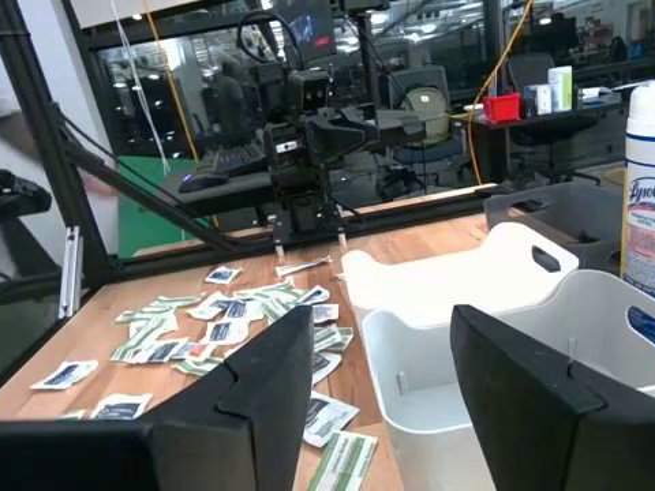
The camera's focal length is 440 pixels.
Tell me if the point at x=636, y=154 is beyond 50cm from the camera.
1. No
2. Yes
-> 1
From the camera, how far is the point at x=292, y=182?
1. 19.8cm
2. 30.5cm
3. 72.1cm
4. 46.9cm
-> 3
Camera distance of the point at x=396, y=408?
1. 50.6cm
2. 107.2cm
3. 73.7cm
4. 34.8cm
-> 4
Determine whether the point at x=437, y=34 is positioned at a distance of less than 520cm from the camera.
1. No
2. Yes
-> 2
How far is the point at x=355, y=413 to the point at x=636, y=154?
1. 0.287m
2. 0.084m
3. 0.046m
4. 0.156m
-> 1
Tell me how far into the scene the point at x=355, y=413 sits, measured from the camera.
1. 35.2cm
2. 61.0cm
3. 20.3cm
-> 1
